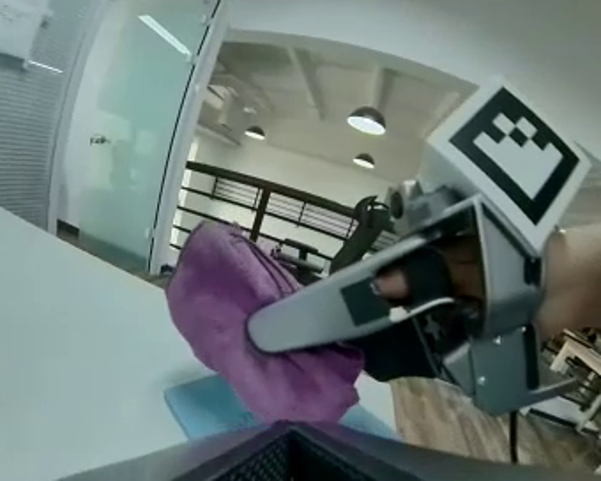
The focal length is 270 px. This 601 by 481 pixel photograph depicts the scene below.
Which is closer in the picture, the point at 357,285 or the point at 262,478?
the point at 262,478

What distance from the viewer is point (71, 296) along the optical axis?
252 mm

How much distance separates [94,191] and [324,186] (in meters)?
3.895

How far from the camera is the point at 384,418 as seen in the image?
0.734 feet

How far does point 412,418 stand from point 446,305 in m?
1.671

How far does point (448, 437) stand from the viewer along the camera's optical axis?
3.893 ft

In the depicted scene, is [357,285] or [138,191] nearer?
[357,285]

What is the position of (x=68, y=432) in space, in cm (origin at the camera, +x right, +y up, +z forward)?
(-15.3, -11.9, 10.9)

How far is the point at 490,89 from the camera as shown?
0.105 meters

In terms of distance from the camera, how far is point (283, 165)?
17.253 ft

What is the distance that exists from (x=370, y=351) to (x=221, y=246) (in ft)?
0.375

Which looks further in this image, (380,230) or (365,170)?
(365,170)

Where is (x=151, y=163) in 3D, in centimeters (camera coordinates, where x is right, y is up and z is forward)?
(-121.1, 66.7, 202.0)

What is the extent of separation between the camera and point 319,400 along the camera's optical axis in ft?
0.395

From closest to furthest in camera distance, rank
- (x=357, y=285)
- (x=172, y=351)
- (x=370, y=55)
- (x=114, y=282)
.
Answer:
(x=357, y=285) < (x=172, y=351) < (x=114, y=282) < (x=370, y=55)

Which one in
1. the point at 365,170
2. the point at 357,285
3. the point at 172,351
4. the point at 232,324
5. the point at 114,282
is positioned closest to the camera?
the point at 357,285

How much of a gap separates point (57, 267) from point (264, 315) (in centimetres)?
36.5

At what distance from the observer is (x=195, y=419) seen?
0.156 m

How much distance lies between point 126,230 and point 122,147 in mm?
736

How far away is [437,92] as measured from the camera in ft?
11.485

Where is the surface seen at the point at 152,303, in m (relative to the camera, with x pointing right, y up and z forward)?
(-0.187, -0.075, 0.302)

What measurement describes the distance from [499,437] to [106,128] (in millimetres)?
3966

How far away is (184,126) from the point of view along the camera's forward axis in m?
1.961
